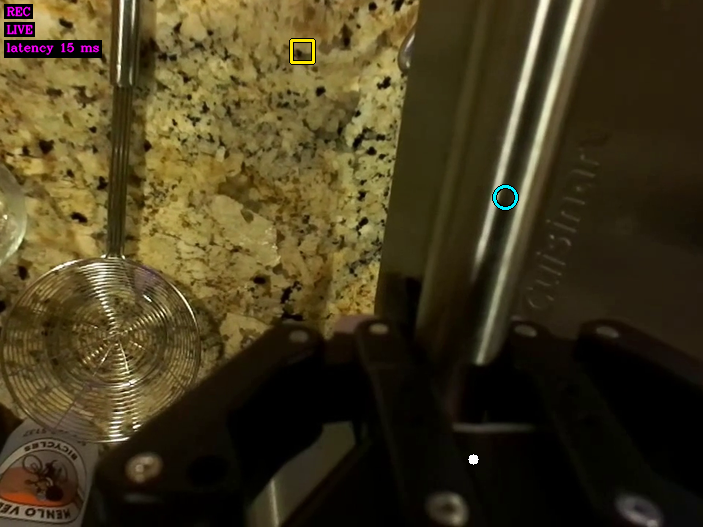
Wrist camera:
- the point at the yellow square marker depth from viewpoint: 14.3 inches
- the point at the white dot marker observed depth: 3.5 inches
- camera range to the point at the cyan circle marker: 4.1 inches
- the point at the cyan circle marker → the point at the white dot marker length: 1.9 inches
